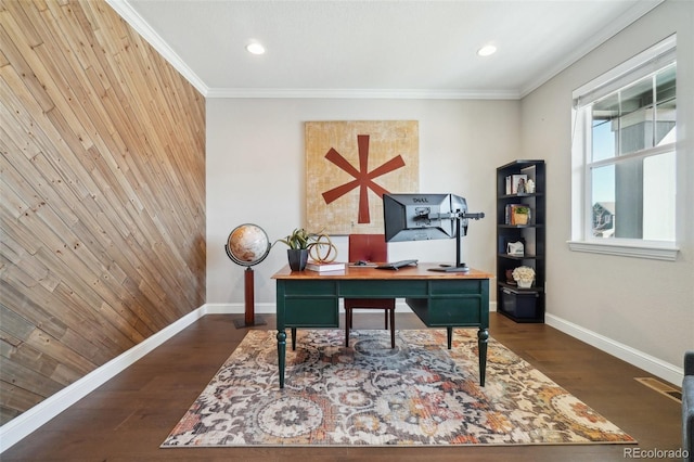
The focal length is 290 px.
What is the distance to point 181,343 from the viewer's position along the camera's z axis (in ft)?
8.81

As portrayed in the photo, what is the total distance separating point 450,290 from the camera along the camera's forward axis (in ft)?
6.20

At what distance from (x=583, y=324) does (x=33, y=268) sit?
4145mm

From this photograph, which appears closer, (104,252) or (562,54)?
(104,252)

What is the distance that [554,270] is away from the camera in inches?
122

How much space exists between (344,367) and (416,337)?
0.92 m

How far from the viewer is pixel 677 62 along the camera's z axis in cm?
196

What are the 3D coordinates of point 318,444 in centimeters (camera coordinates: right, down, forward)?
(-14, 107, 144)

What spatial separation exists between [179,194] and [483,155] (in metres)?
3.57

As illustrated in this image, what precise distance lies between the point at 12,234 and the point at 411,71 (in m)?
3.40

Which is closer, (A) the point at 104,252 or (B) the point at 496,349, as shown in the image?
(A) the point at 104,252

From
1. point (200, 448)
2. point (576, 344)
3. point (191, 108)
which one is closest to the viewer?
point (200, 448)

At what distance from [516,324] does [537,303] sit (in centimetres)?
36

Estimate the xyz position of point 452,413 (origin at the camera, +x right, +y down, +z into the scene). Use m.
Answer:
(0.61, 1.06, 1.67)

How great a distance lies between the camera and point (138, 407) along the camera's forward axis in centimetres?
174

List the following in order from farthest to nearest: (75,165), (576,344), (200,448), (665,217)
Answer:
(576,344) → (665,217) → (75,165) → (200,448)

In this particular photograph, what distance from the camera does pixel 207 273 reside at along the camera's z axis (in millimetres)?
3605

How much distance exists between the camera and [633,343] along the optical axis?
2248mm

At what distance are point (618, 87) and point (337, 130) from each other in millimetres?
2663

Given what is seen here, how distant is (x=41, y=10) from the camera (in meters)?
1.60

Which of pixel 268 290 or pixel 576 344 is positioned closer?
pixel 576 344

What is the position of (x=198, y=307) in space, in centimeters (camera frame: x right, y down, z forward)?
(-176, 91, 342)

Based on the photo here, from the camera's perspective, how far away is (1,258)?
1.39 meters
